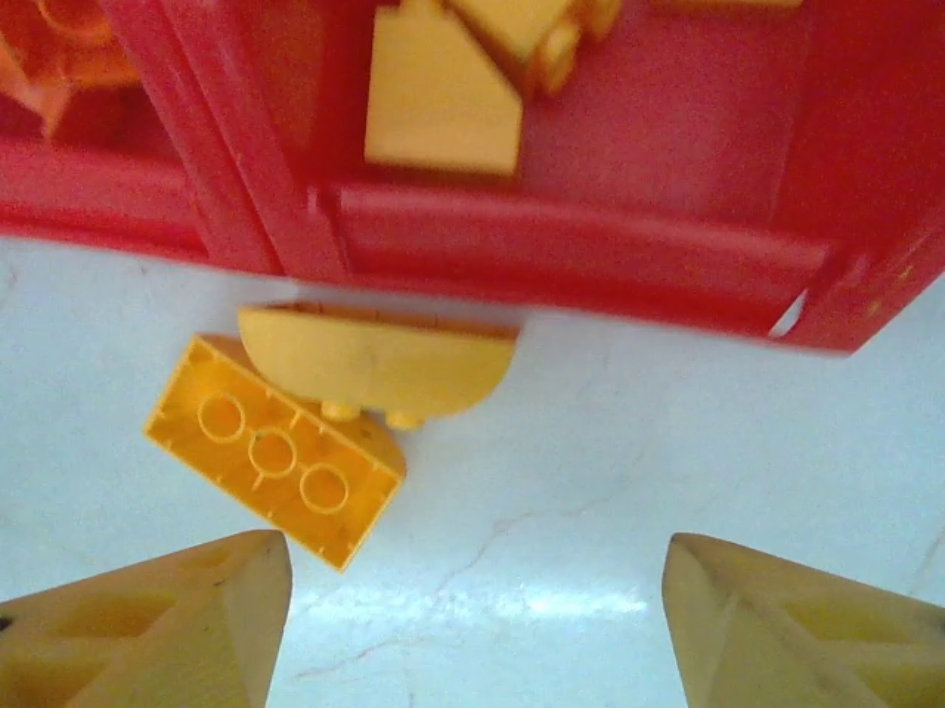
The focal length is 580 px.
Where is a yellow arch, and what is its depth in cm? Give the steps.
Position in the image: (377, 359)
Opposite edges: (246, 352), (499, 381)
Size in pixels = √((499 − 246)² + (381 − 352)²) = 255 px
Actual size ≈ 5.8 cm
Distance from the camera = focal length × actual size ÷ size in pixels = 580 × 5.8 ÷ 255 = 13.2 cm
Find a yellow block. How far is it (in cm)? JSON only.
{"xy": [273, 450], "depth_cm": 14.8}
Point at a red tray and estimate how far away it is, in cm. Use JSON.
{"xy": [591, 251], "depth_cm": 10.9}
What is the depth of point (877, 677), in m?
0.058
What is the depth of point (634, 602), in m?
0.161
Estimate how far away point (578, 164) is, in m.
0.144
